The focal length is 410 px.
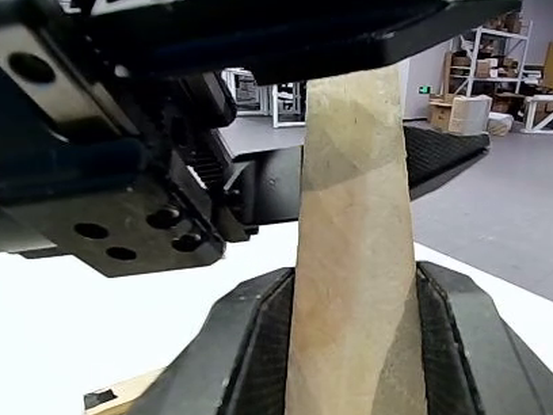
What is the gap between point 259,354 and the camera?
0.070 m

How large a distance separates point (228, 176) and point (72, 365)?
0.314 m

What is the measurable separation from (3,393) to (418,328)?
391 millimetres

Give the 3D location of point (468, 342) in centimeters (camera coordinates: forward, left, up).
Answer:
(5.9, -3.0, -2.1)

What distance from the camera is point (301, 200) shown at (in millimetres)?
107

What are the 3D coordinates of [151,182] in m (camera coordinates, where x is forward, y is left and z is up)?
(0.103, 0.029, 0.005)

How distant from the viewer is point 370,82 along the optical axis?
0.404 ft

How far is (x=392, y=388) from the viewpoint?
0.077m

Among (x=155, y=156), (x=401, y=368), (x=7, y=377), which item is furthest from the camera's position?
(x=7, y=377)

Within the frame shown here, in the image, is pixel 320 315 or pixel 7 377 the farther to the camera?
pixel 7 377

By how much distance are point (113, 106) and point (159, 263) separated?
0.154 feet

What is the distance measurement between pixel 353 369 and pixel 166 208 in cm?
6.1

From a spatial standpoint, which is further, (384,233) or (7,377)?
(7,377)

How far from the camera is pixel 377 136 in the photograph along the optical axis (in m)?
0.111

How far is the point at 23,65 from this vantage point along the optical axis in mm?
98

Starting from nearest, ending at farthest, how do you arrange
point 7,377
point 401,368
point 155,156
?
point 401,368
point 155,156
point 7,377

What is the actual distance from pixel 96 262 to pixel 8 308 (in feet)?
1.412

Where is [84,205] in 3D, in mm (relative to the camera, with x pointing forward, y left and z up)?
(107, 44, 0)

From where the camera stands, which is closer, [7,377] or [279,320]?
[279,320]

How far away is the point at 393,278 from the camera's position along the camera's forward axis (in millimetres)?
89

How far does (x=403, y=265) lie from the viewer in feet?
0.296

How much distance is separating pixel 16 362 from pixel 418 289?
419 mm

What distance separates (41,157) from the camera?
10.8 centimetres
